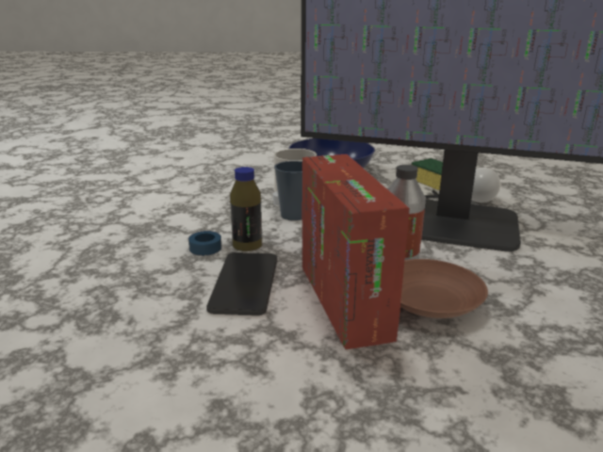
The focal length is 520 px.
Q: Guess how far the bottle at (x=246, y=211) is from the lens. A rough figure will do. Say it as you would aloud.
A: Seventy-eight centimetres
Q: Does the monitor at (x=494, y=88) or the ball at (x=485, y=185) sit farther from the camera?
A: The ball
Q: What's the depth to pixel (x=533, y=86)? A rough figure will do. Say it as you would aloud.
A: Seventy-eight centimetres
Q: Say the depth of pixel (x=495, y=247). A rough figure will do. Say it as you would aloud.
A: Eighty-one centimetres
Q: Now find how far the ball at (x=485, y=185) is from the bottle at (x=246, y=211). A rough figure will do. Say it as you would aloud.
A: Forty-six centimetres
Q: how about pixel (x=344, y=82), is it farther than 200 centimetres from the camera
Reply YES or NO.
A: NO
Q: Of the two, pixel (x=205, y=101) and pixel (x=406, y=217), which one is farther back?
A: Pixel (x=205, y=101)
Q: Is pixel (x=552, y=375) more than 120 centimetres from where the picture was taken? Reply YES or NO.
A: NO
